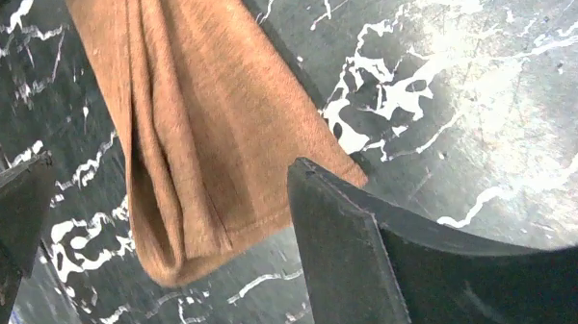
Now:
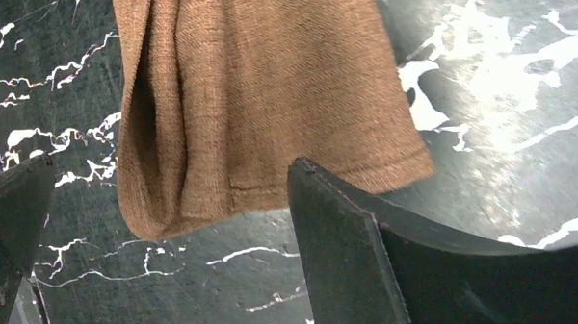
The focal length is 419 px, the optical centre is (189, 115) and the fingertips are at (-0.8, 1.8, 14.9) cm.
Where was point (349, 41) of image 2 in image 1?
[276, 101]
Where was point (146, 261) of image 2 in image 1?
[181, 313]
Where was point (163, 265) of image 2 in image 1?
[195, 313]
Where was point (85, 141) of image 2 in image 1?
[112, 223]
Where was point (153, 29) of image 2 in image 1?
[137, 125]
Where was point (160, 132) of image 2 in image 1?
[158, 198]
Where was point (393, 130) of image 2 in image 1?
[324, 157]
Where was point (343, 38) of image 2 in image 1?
[271, 100]
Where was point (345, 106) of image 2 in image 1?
[286, 148]
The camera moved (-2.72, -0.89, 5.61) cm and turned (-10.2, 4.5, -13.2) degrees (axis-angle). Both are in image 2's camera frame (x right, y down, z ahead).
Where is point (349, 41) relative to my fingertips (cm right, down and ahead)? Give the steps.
Match in image 1: (276, 101)
Lens distortion: small
Without the rotation = (276, 101) rotated by (10.2, -4.5, 13.2) degrees = (253, 43)
Disparity in x = 253 − 349 = -96 px
Pixels from centre = 253 − 189 = 64 px
Depth = (focal length × move right − pixels from centre × move ahead) ÷ disparity = (419 × (-2.72) − 64 × 5.61) ÷ (-96) = (-1139.68 − 359.04) ÷ (-96) = -1498.72 ÷ (-96) = 15.6 cm
Right of the camera = (x − centre x) × depth ÷ focal length = (349 − 189) × 15.6 ÷ 419 = 6.0 cm
Down from the camera = (y − centre y) × depth ÷ focal length = (41 − 115) × 15.6 ÷ 419 = -2.8 cm
From the fingertips = (right, down, depth) − fingertips = (6.0, -2.8, 15.6) − (-0.8, 1.8, 14.9) = (6.8, -4.6, 0.7) cm
Would the fingertips close on that exact spot? no
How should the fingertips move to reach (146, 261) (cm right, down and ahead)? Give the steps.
Match in image 1: (181, 313)
Lens distortion: small
Without the rotation = (181, 313) rotated by (10.2, -4.5, 13.2) degrees = (115, 220)
Disparity in y = 220 − 261 = -41 px
Pixels from centre = 220 − 115 = 105 px
Depth = (focal length × move down − pixels from centre × move ahead) ÷ disparity = (419 × (-0.89) − 105 × 5.61) ÷ (-41) = (-372.91 − 589.05) ÷ (-41) = -961.96 ÷ (-41) = 23.5 cm
Right of the camera = (x − centre x) × depth ÷ focal length = (146 − 189) × 23.5 ÷ 419 = -2.4 cm
Down from the camera = (y − centre y) × depth ÷ focal length = (261 − 115) × 23.5 ÷ 419 = 8.2 cm
From the fingertips = (right, down, depth) − fingertips = (-2.4, 8.2, 23.5) − (-0.8, 1.8, 14.9) = (-1.6, 6.4, 8.6) cm
Would the fingertips close on that exact spot? no
